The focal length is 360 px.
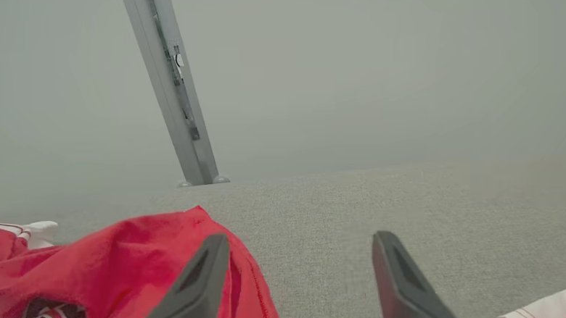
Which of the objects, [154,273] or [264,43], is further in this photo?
[264,43]

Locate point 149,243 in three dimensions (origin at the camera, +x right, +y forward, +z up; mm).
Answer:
(-109, 288, -69)

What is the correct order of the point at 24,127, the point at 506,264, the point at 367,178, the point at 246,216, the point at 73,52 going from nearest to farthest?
the point at 506,264 → the point at 246,216 → the point at 367,178 → the point at 73,52 → the point at 24,127

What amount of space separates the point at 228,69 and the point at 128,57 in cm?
17.9

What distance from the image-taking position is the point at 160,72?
0.694 meters

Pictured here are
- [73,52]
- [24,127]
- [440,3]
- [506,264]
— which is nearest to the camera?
[506,264]

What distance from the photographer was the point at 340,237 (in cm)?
31.0

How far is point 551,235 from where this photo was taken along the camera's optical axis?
11.05 inches

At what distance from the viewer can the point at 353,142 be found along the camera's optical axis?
0.726m

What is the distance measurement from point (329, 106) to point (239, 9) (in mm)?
228

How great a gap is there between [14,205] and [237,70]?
0.612 metres

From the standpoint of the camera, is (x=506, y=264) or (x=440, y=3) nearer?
(x=506, y=264)

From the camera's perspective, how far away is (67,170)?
2.574 ft

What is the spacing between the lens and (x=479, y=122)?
688 millimetres

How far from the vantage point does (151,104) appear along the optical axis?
2.352 ft

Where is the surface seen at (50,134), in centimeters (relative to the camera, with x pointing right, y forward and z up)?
(-47.4, 75.0, 4.9)

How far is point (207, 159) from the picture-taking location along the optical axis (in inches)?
30.44

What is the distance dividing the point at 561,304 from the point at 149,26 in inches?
27.18

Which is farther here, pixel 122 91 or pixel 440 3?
pixel 122 91

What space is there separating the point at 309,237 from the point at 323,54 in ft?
1.420

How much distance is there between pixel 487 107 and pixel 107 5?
69.7cm

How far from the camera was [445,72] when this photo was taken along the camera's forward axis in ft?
2.154

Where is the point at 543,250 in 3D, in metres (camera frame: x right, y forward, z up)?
(0.205, 0.264, -0.071)
